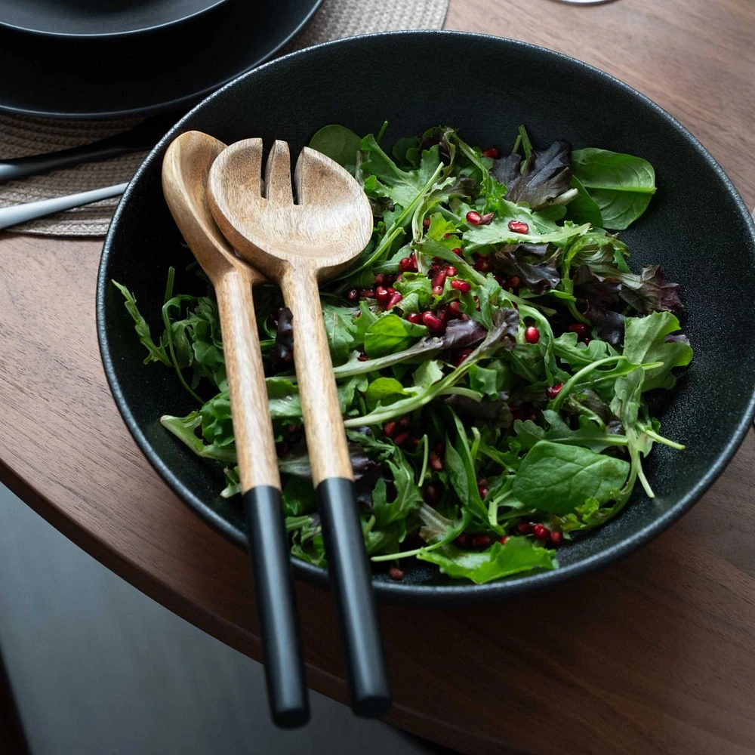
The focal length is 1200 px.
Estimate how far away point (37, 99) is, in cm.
77.2
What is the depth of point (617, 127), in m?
0.726
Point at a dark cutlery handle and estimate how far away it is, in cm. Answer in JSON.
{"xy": [352, 597], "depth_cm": 52.2}
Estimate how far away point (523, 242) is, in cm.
68.4
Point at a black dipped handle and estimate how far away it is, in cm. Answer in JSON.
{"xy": [276, 608], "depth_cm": 51.4}
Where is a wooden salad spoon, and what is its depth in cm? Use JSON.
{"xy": [244, 417], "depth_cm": 58.0}
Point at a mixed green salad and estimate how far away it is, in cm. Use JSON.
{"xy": [464, 356], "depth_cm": 63.9}
